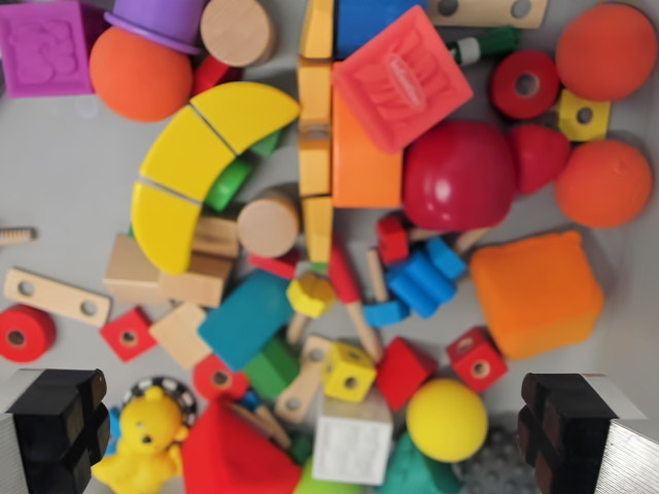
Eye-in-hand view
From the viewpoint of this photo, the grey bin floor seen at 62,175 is 0.399 metres away.
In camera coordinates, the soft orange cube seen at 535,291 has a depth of 0.379 metres.
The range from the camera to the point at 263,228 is 0.363 metres.
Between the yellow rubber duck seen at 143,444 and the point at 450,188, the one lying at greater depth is the yellow rubber duck seen at 143,444.
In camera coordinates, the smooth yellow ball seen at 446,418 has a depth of 0.397 metres.
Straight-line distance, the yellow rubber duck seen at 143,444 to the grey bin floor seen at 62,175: 0.223 metres.
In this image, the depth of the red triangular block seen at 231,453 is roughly 0.398 metres.
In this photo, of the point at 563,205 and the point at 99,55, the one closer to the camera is the point at 99,55.
